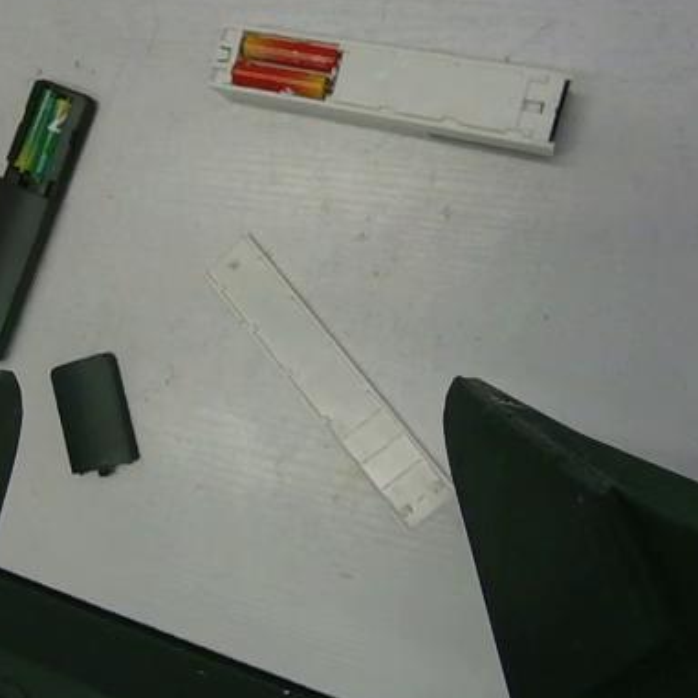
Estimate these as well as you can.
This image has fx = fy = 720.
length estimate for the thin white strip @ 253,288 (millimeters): 146
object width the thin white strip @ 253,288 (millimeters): 26
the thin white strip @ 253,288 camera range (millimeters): 338
